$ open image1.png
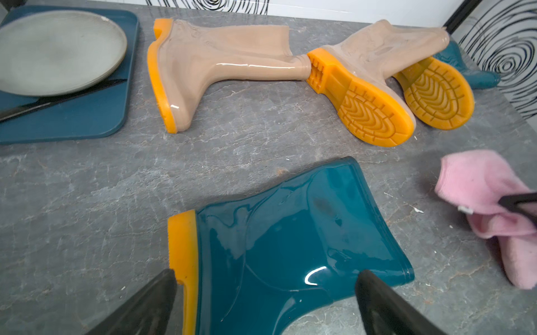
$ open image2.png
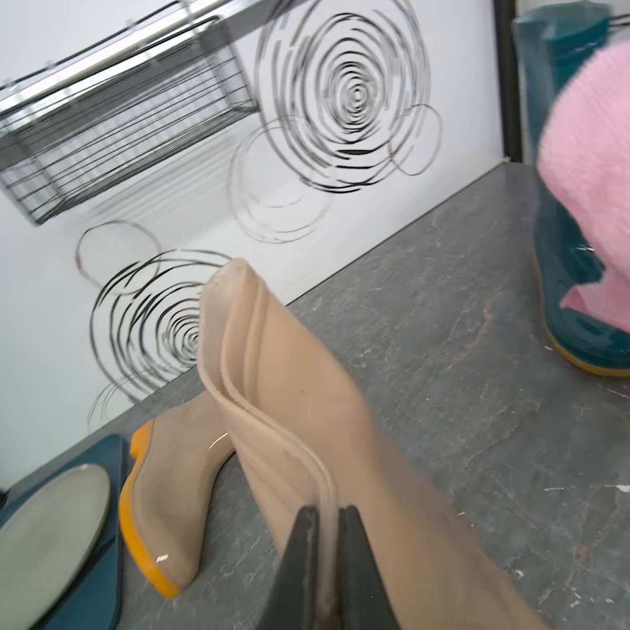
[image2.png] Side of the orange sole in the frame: left.
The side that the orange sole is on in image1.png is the right.
